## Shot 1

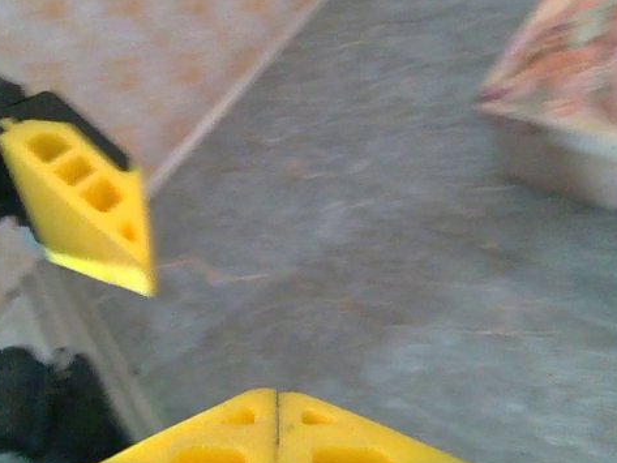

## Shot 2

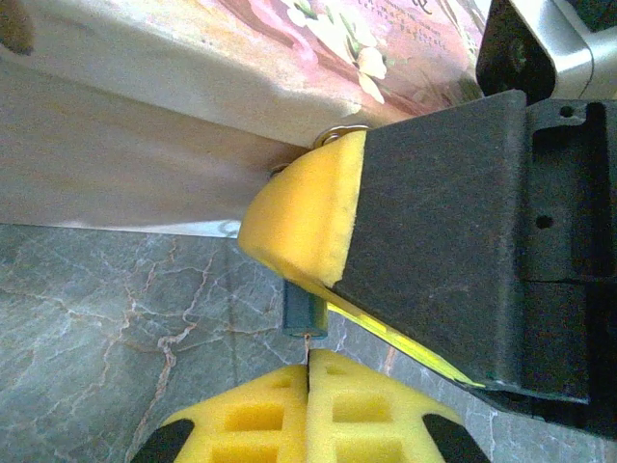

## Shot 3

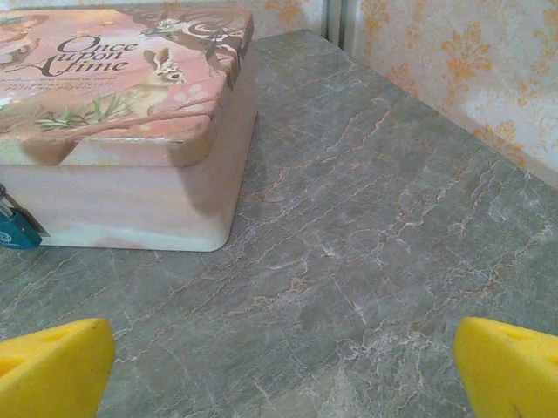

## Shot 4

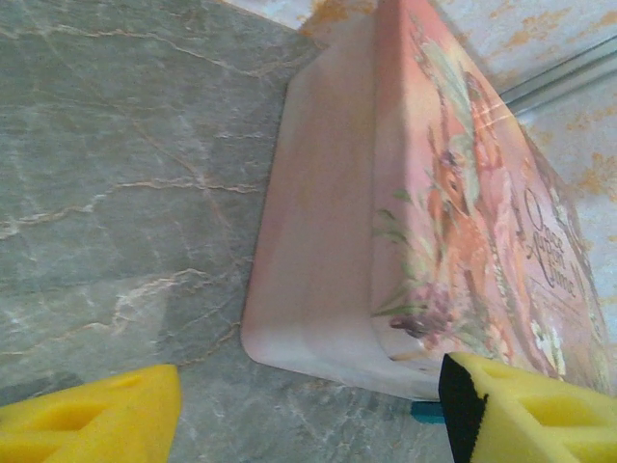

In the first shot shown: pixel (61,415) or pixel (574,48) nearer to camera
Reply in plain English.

Pixel (574,48) is nearer the lens.

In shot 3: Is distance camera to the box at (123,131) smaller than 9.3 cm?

No.

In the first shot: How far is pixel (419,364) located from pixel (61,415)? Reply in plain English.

About 30.5 cm apart.

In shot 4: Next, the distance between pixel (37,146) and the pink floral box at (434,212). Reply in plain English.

It comes to 13.8 cm.

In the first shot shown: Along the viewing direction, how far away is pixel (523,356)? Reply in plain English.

Pixel (523,356) sits about 34.8 cm away.

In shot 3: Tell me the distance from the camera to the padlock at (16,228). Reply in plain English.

Close to 18.5 cm.

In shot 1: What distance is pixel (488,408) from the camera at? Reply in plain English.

I'd say 34.2 cm.

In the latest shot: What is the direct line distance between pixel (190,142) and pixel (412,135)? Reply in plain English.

approx 9.9 cm

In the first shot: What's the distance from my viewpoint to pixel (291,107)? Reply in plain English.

I'd estimate 60.0 cm.

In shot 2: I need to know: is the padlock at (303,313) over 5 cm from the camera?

Yes.

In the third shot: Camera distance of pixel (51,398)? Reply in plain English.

The depth is 7.1 cm.

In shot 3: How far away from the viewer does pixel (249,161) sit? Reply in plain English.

26.7 cm.

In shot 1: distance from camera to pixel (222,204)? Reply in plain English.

The camera is 57.3 cm from pixel (222,204).

